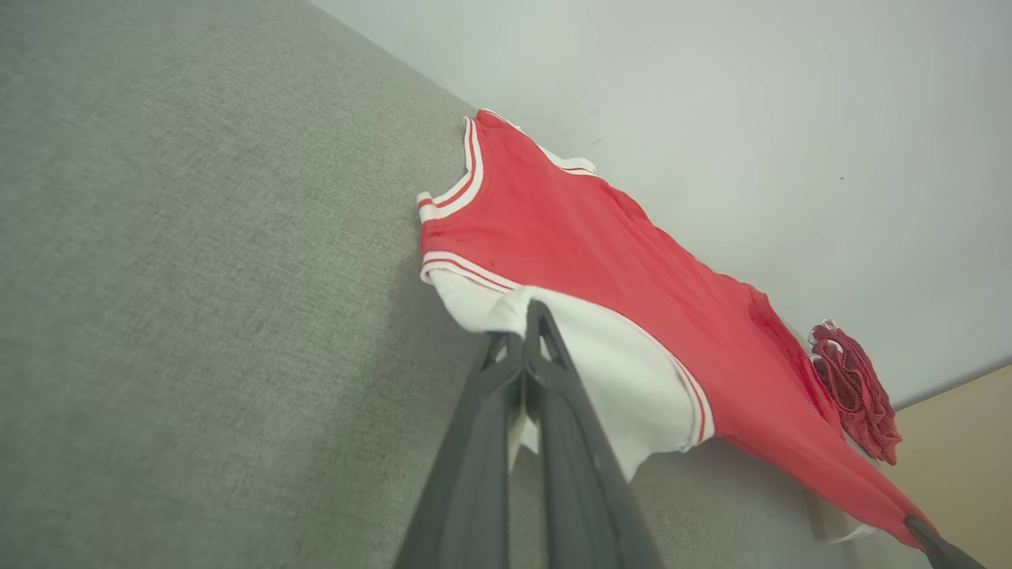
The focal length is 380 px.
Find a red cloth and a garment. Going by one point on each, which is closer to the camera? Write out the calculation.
Red cloth: at (844, 370), depth ≈ 47.0 cm
Garment: at (553, 234), depth ≈ 27.3 cm
Depths: 27.3 < 47.0
Closer: garment
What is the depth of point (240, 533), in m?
0.116
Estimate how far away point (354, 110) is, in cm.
25.7
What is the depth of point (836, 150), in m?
0.600
